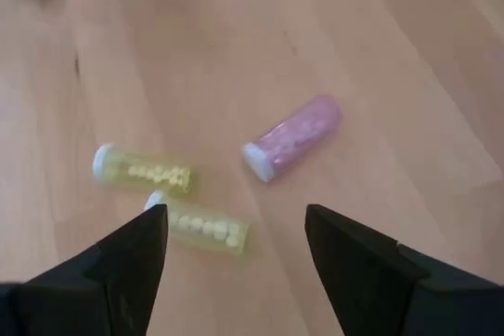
If the white cap at (255, 155) and the yellow-green bottle at (126, 168) swapped places, which way would the white cap at (255, 155) have to move across the image, right or left? left
In the camera image, which way should you not move to go from the purple bottle at (277, 148) toward the yellow-green bottle at (126, 168), left or right? right
